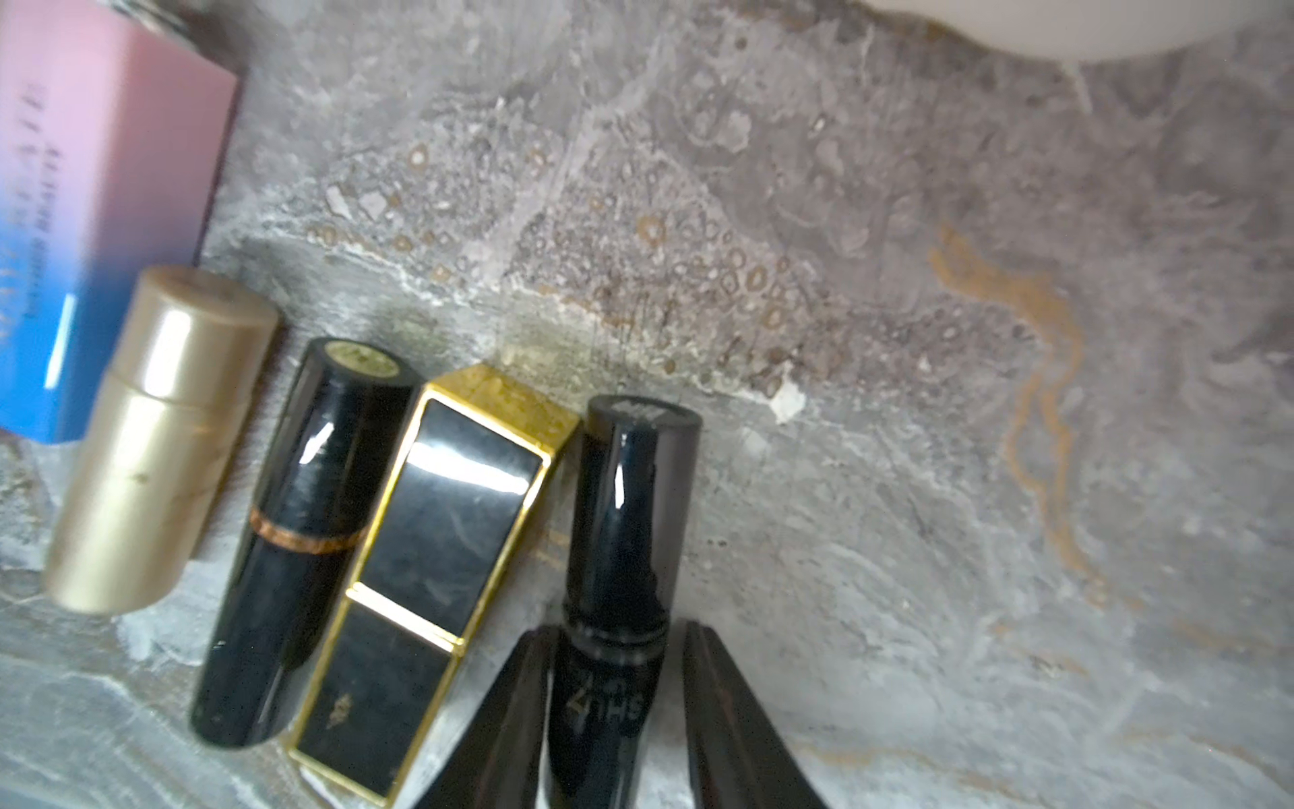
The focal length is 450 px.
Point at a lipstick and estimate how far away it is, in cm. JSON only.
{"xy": [627, 459], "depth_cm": 7.2}
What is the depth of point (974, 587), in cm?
9.0
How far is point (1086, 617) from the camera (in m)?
0.089
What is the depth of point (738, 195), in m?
0.081
